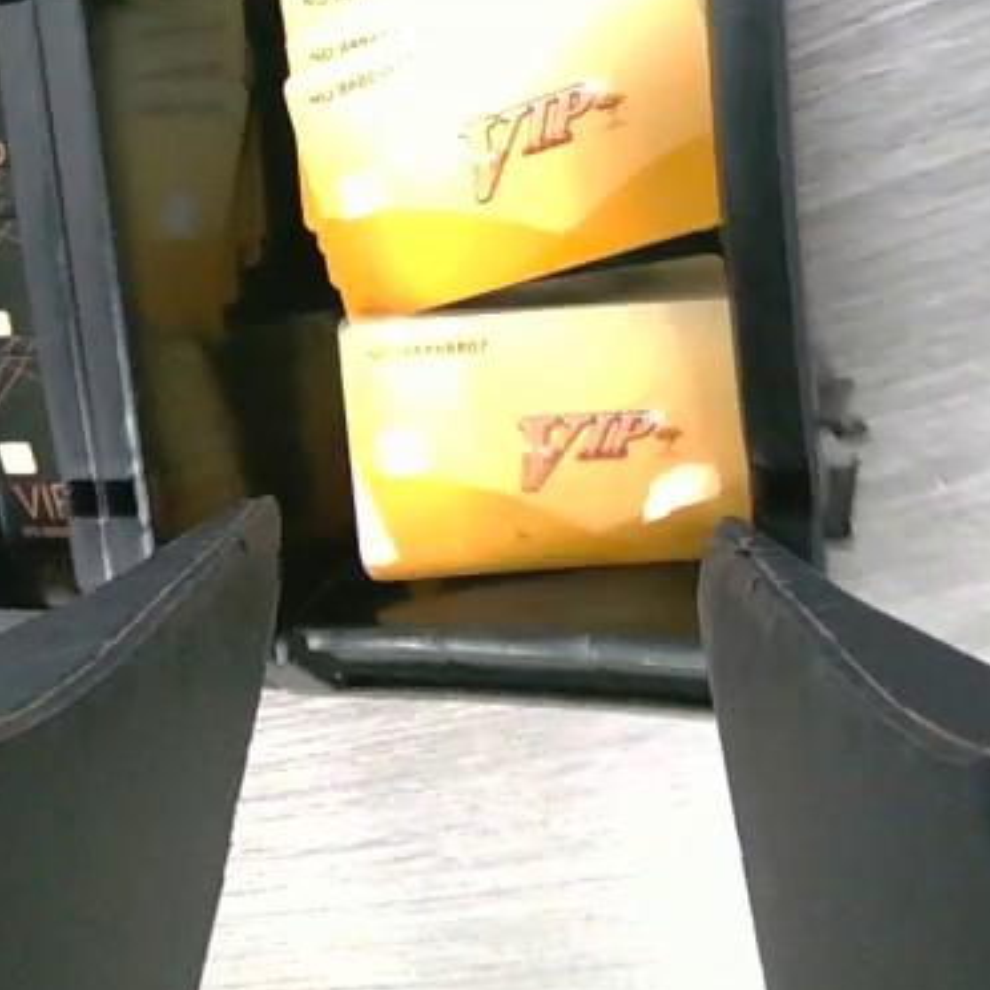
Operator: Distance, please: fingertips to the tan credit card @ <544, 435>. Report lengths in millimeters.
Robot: 70 millimeters.
